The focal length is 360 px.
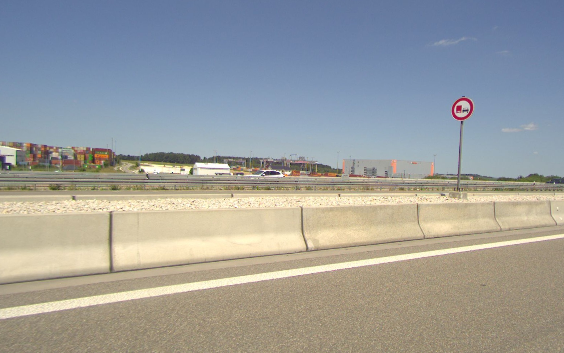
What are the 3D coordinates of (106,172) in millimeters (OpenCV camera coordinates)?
(-11736, -268, 23486)

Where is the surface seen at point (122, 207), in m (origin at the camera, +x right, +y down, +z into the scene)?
(-2.76, 0.53, 6.12)

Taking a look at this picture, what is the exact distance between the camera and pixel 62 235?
4.93 metres

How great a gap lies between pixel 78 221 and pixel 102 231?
0.36 meters

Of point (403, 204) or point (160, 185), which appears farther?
point (160, 185)

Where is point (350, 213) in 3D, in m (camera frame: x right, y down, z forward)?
(1.49, 0.77, 7.85)

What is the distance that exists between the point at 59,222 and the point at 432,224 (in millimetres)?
8180

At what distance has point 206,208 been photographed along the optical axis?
6.11m

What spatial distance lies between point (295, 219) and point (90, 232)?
362 centimetres

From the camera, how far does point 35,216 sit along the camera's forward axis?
4.83m

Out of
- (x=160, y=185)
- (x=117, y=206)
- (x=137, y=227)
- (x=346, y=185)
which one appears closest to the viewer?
(x=137, y=227)

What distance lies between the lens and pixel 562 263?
21.1 feet

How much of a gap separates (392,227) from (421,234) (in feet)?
3.05

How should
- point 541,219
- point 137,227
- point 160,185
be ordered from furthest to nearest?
1. point 160,185
2. point 541,219
3. point 137,227

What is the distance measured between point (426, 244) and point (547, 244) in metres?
2.88

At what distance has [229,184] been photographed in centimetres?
2814

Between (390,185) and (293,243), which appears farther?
(390,185)

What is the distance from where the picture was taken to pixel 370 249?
22.9ft

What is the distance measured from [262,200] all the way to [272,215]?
117 centimetres

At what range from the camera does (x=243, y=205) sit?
7.11 metres

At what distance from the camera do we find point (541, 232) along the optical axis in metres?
9.98

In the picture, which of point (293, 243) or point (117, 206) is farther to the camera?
point (293, 243)

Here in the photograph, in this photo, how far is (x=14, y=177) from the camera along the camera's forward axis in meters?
19.3
